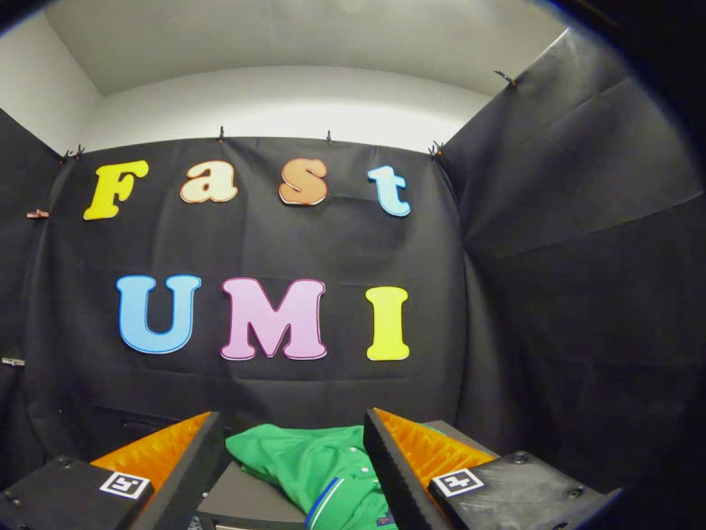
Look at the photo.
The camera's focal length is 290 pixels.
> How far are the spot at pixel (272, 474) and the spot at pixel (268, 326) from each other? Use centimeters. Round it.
71 cm
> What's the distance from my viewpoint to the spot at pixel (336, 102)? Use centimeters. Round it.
151 cm
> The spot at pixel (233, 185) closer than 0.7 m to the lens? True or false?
False
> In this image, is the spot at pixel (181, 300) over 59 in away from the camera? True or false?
False
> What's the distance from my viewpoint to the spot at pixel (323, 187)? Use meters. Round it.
1.15 m
